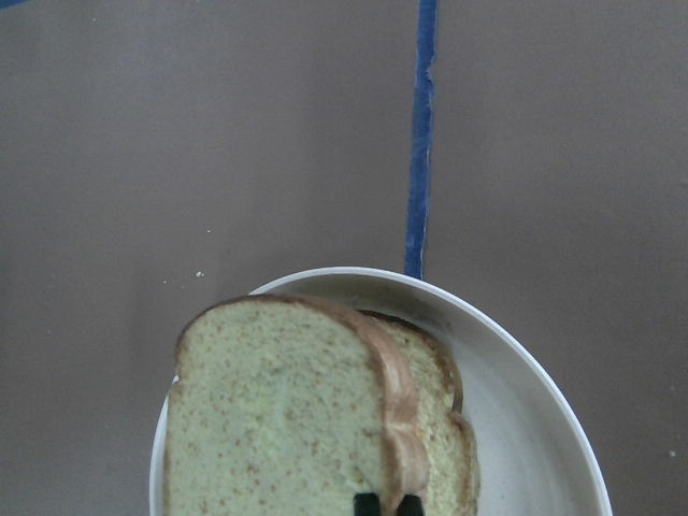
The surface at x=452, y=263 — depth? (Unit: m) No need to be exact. 0.22 m
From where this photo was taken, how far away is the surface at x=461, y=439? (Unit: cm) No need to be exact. 19 cm
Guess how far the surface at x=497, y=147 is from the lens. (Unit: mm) 221 mm
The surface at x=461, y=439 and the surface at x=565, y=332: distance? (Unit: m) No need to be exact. 0.06 m
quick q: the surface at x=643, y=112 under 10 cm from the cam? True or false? false
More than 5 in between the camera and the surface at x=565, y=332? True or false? true
